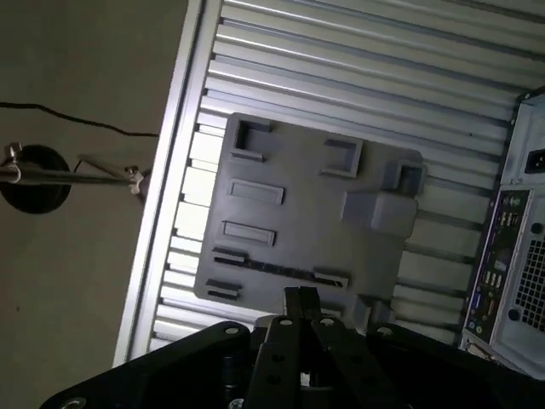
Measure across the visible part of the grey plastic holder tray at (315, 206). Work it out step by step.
Actual size ≈ 21.4 cm
Opposite edges: (211, 203), (403, 244)
Size in the image = √((403 - 211)² + (244 - 203)²) = 196 px
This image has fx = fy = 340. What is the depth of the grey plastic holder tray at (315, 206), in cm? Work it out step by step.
Distance = focal length × actual size / size in the image = 340 × 21.4 / 196 = 37.1 cm
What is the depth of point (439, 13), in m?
0.362
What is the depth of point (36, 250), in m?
1.134
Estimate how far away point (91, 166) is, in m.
1.131
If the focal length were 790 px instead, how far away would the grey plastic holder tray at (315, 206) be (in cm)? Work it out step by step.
Distance = focal length × actual size / size in the image = 790 × 21.4 / 196 = 86.3 cm
